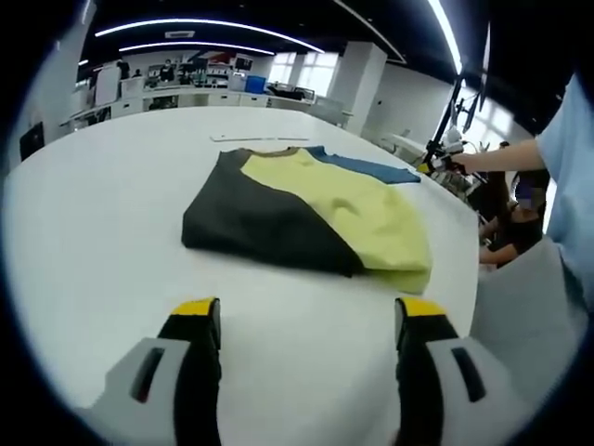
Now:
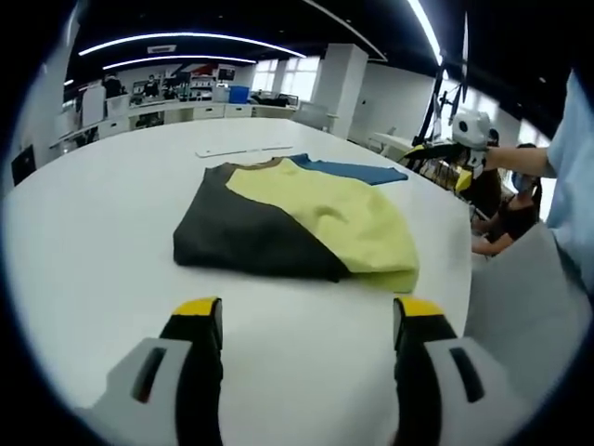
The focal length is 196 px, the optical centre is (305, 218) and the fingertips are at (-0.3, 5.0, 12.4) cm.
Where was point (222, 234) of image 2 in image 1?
[236, 218]
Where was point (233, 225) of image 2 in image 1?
[248, 210]
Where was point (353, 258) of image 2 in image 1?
[368, 253]
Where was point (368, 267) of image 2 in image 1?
[384, 263]
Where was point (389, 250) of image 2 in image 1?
[404, 248]
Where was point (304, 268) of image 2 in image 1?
[319, 260]
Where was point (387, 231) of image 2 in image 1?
[402, 230]
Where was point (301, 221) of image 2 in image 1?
[318, 211]
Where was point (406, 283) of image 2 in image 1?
[416, 284]
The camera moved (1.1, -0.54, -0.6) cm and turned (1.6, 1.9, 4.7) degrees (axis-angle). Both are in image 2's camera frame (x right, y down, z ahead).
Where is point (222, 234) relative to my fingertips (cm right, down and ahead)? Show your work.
In image 1: (236, 218)
Lens distortion: small
With the camera's turn undone = (236, 218) rotated by (-1.6, -1.9, -4.7) degrees = (229, 230)
Parallax in x = 229 − 222 = 7 px, too small to triangulate
Depth ≈ 18.0 cm
Right of the camera ≈ -8.2 cm
Down from the camera ≈ 1.6 cm
Offset = (right, down, depth) − fingertips = (-8.2, 1.6, 18.0) − (-0.3, 5.0, 12.4) = (-7.9, -3.4, 5.6) cm
Between the fingers? no
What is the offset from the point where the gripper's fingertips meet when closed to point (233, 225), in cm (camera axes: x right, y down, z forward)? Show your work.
In image 1: (248, 210)
Lens distortion: small
With the camera's turn undone = (248, 210) rotated by (-1.6, -1.9, -4.7) degrees = (241, 220)
Parallax in x = 241 − 233 = 8 px, too small to triangulate
Depth ≈ 19.0 cm
Right of the camera ≈ -7.4 cm
Down from the camera ≈ 0.7 cm
Offset = (right, down, depth) − fingertips = (-7.4, 0.7, 19.0) − (-0.3, 5.0, 12.4) = (-7.1, -4.3, 6.6) cm
Between the fingers? no
